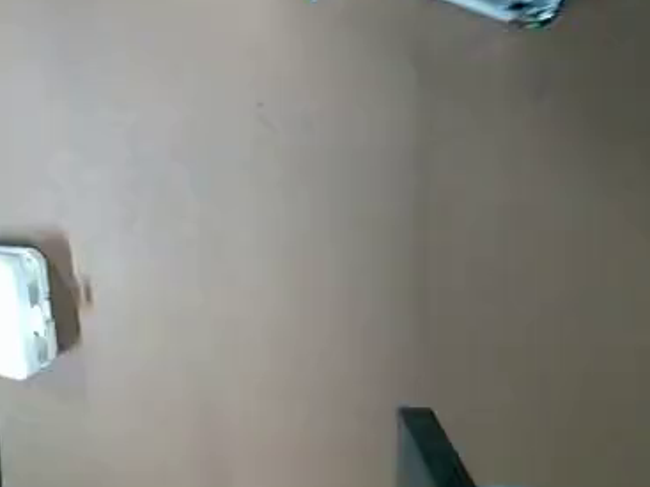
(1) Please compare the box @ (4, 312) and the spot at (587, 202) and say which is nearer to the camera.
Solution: The spot at (587, 202)
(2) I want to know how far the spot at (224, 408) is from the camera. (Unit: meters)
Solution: 0.595 m
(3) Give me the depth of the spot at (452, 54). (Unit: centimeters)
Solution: 46.6 cm
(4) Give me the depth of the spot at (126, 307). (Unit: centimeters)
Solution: 58.3 cm
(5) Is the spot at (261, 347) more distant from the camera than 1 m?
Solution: No
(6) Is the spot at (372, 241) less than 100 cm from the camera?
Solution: Yes
